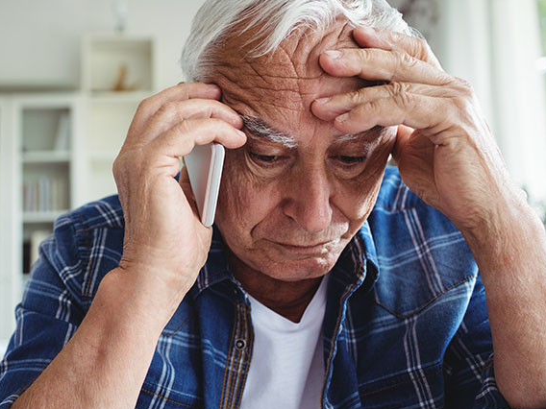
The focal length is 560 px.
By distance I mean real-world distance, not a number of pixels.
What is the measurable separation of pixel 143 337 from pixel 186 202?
227mm

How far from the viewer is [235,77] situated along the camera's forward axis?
0.91 m

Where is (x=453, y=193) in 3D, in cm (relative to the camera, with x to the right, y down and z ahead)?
(30, -2, 92)

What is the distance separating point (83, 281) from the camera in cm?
106

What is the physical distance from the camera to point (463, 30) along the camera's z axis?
2.98 meters

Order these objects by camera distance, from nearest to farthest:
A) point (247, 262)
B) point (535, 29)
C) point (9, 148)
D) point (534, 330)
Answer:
point (534, 330), point (247, 262), point (535, 29), point (9, 148)

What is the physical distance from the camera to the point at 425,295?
1.06m

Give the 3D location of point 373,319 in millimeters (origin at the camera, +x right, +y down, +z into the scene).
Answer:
(191, 219, 1071)

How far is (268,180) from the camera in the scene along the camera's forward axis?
3.07ft

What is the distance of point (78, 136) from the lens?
420cm

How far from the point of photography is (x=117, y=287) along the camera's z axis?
877 mm

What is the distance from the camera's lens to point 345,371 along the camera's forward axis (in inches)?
40.2

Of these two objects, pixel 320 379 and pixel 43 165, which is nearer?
pixel 320 379

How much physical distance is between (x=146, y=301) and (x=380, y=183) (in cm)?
46

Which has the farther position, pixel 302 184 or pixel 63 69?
pixel 63 69

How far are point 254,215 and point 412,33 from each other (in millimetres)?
446

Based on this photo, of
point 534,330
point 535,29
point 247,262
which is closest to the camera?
point 534,330

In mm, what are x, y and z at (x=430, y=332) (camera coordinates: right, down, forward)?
(283, 231, 1010)

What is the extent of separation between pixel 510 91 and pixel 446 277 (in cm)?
215

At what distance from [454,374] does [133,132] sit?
2.39ft

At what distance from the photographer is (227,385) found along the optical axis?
1.02 metres

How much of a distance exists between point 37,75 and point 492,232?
4.43 meters
